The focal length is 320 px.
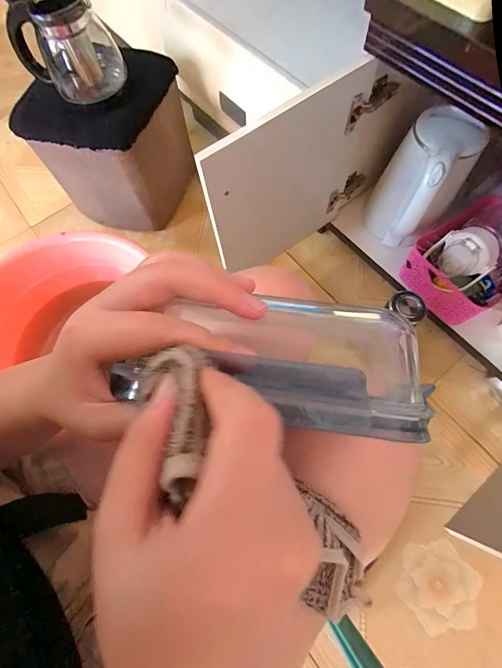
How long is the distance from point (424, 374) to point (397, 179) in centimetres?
40.9

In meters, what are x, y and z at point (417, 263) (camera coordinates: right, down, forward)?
(0.329, -0.139, 0.624)

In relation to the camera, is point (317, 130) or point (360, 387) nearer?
point (360, 387)

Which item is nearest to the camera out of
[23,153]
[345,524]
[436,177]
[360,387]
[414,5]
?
[360,387]

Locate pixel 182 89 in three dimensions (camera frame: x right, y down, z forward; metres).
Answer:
(-0.184, -0.662, 0.853)

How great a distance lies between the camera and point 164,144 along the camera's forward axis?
654mm

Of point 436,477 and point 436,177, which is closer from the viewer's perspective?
point 436,177

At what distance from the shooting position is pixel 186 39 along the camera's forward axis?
73.2 cm

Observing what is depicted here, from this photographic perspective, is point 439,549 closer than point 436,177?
No

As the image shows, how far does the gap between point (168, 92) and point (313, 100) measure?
15.72 inches

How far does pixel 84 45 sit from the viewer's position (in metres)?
0.57

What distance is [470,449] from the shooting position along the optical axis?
25.11 inches

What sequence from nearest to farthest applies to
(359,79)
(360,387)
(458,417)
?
(360,387) → (359,79) → (458,417)

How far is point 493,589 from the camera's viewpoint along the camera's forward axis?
541mm

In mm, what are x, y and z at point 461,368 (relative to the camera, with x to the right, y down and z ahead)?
(457, 75, 685)

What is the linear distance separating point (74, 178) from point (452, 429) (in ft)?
3.18

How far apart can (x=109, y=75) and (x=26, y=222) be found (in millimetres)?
481

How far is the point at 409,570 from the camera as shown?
578mm

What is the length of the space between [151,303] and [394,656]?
2.412ft

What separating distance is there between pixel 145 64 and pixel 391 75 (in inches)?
20.20

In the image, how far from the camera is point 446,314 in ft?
2.04

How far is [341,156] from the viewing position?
22.53 inches

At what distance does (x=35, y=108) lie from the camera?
619 mm
